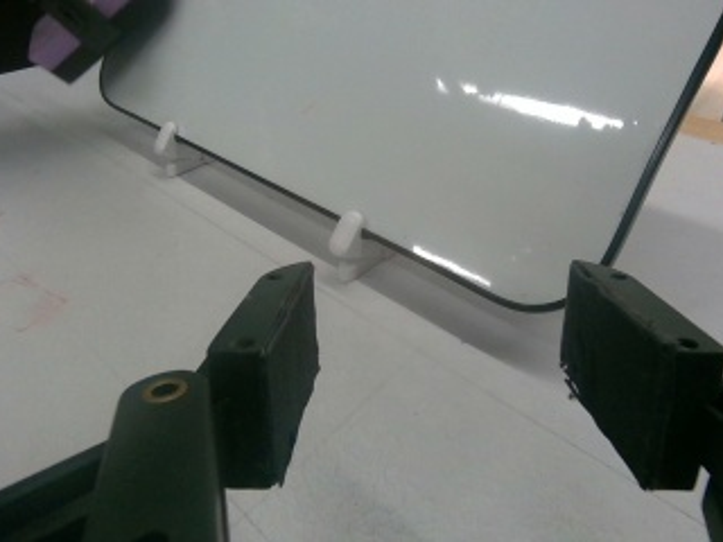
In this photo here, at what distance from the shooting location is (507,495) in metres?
0.166

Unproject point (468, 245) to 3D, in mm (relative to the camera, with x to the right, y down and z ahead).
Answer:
(46, -11, 208)

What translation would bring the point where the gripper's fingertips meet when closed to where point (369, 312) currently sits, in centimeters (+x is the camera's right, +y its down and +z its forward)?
(-1.3, 1.4, 12.5)

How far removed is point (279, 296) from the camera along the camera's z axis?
0.285 feet

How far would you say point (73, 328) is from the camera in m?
0.240

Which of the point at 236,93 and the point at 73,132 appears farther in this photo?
the point at 73,132

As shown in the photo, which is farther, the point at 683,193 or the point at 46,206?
the point at 46,206

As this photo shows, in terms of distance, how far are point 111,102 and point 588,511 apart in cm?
40.7

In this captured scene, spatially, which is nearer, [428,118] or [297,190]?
[428,118]

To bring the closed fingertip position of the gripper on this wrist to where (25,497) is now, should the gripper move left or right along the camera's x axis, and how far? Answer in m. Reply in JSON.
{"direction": "left", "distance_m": 0.056}

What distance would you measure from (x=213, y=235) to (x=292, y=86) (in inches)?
3.78

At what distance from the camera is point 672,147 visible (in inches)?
13.52

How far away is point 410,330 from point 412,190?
0.065 m

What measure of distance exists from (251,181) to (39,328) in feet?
0.493

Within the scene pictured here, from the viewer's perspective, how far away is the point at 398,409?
0.639 feet

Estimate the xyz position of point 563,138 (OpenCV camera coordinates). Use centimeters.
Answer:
(8.1, -5.3, 19.0)

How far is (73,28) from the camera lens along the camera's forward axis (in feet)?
1.117

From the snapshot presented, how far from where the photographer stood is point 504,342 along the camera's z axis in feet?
0.713

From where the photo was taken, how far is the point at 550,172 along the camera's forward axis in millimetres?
192

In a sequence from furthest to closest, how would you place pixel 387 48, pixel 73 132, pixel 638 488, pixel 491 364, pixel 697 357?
pixel 73 132
pixel 387 48
pixel 491 364
pixel 638 488
pixel 697 357

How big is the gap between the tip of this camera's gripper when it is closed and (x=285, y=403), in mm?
46

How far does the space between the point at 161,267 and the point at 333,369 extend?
0.120 metres

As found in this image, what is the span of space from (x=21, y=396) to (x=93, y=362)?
0.028 metres

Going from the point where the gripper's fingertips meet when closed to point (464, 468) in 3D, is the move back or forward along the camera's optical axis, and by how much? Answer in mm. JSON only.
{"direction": "forward", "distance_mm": 63}

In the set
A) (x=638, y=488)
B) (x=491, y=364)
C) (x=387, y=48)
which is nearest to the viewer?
(x=638, y=488)

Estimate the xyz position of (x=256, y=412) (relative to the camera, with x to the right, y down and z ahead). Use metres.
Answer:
(-0.015, 0.020, 0.072)

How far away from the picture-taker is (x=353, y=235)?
235 mm
